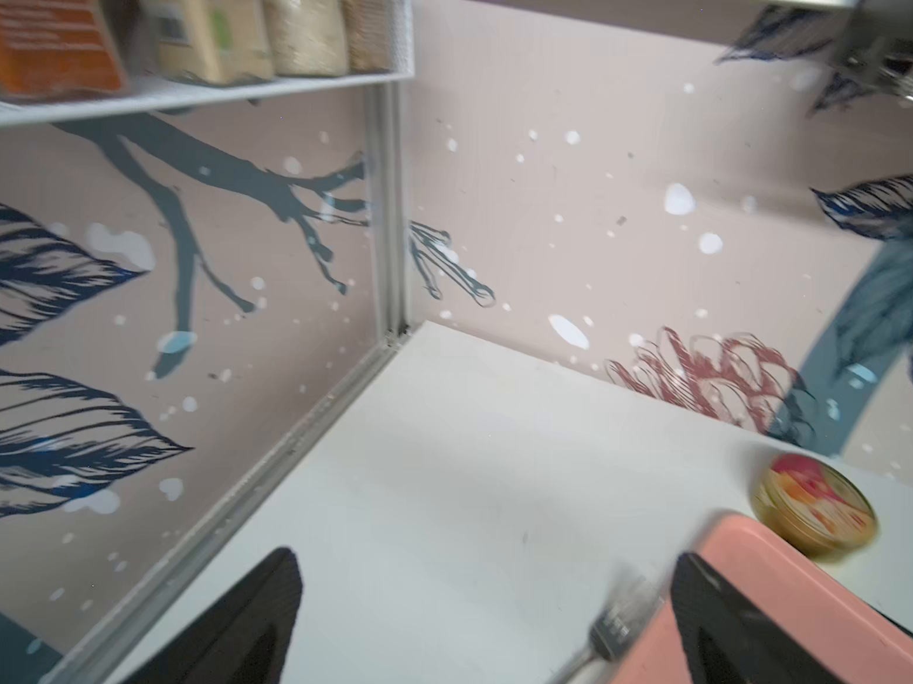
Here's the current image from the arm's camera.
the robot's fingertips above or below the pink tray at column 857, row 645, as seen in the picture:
above
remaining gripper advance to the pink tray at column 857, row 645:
12.7 centimeters
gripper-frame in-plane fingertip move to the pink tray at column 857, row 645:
right by 31.3 centimeters; down by 27.8 centimeters
